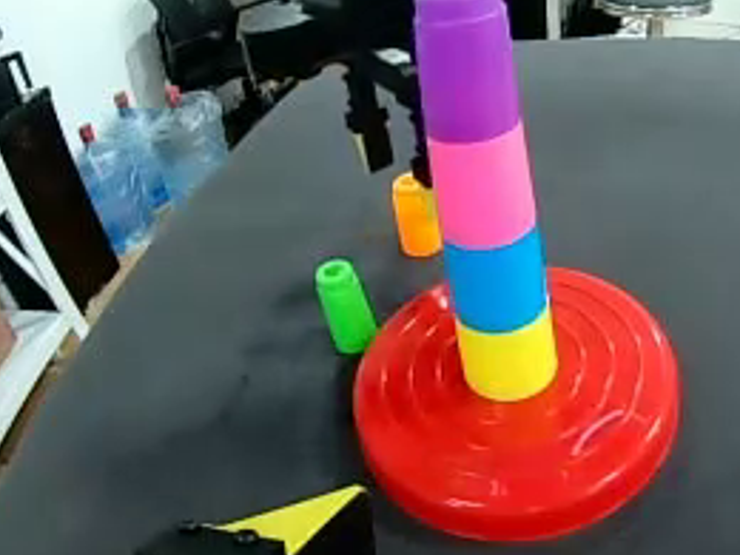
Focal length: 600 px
[request] Under 19 cm from the camera, pixel (459, 397)?
[reply] No.
[request] Give me the range from the camera to pixel (675, 345). Use cm.
[reply] Pixel (675, 345) appears at a camera distance of 30.6 cm.
[request] Determine the distance from pixel (280, 542) to pixel (675, 345). Use cm.
[reply] Measured in 3D, the distance from pixel (280, 542) to pixel (675, 345) is 29.0 cm.
